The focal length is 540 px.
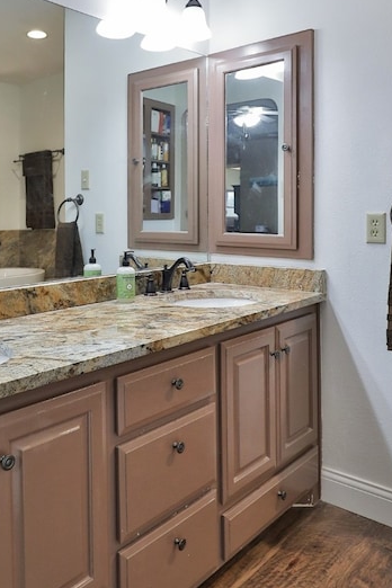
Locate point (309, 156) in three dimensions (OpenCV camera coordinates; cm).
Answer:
(46, -57, 221)

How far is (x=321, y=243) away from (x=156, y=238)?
68 cm

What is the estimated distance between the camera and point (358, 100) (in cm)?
207

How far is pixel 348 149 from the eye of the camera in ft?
6.94

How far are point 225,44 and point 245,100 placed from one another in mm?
291

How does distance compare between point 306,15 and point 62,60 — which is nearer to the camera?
point 62,60

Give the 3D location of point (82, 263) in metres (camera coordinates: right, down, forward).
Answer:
(-0.42, -0.12, 1.96)

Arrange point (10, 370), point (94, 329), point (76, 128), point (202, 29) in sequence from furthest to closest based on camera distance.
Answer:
point (202, 29)
point (76, 128)
point (94, 329)
point (10, 370)

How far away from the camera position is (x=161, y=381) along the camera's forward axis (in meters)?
1.48

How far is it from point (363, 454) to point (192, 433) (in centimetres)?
94

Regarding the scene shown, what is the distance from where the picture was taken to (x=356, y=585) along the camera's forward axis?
1870 mm

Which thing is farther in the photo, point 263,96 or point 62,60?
point 263,96

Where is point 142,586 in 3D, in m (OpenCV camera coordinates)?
(-0.15, 0.74, 1.47)

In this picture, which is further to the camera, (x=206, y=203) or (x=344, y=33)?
(x=206, y=203)

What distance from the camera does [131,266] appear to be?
84.8 inches

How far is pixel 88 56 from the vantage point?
6.19 feet

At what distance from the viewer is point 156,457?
1482mm

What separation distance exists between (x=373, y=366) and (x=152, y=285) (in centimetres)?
90

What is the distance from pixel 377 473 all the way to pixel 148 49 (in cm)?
191

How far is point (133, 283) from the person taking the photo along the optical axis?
206cm

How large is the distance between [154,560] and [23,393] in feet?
2.18

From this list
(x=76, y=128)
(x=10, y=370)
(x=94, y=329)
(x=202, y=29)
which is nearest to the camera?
(x=10, y=370)

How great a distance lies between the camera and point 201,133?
2.45 m
